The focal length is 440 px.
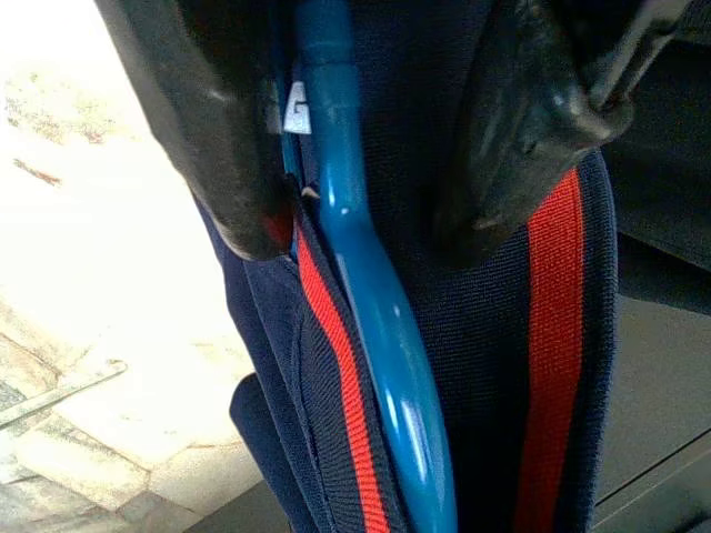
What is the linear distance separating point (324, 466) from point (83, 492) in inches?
44.51

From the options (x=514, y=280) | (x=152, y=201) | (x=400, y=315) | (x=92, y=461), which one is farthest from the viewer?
(x=92, y=461)

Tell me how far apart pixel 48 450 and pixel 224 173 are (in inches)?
42.78

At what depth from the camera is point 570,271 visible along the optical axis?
0.090 metres

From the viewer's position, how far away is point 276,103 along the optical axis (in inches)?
2.48

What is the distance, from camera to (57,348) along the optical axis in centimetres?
80.4

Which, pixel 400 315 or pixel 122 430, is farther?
pixel 122 430

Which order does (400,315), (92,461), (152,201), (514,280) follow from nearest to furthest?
(400,315), (514,280), (152,201), (92,461)

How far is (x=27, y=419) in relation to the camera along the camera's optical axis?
2.771 ft

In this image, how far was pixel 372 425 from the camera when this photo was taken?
71mm

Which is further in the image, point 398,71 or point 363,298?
point 398,71

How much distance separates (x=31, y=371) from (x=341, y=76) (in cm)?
97.2

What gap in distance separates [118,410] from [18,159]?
1.664ft

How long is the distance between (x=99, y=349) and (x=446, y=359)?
89.7 cm

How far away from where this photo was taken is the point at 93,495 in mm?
961

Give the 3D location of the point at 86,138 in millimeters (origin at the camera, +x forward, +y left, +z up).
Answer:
(664, 408, 204)

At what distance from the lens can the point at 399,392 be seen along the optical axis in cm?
6.8

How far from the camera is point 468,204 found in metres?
0.076

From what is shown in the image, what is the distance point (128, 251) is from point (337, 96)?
2.599 feet

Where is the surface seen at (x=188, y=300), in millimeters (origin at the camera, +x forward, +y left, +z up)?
(830, 315, -52)

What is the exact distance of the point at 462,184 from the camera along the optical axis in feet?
0.242

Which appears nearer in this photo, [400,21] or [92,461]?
[400,21]

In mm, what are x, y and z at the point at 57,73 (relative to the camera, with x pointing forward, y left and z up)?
(620, 422, 282)
